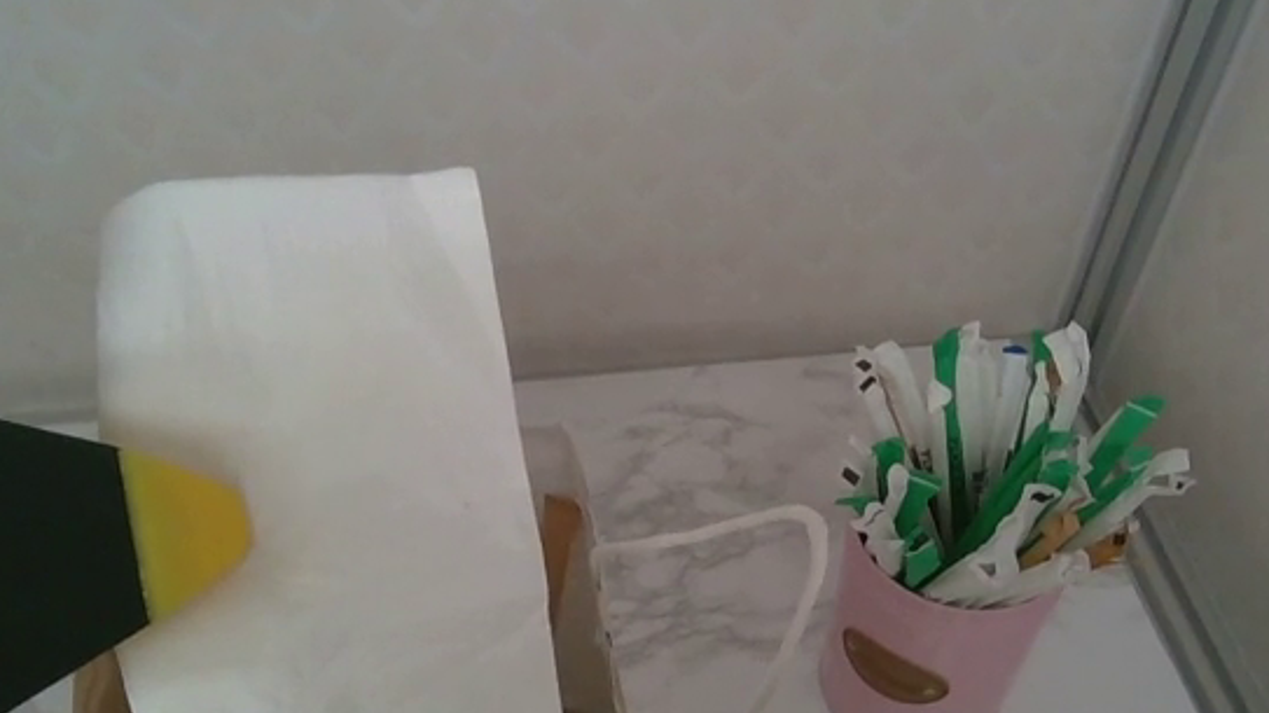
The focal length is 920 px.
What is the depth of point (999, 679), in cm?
45.6
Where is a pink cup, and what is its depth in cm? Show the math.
Pixel: (914, 672)
Edges: (834, 631), (1010, 685)
Apparent size = √((1010 − 834)² + (685 − 631)²) = 184 px
Actual size ≈ 9.2 cm
Depth = focal length × actual size / apparent size = 920 × 9.2 / 184 = 46.0 cm
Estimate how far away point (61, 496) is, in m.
0.171
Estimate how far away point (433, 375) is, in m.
0.226
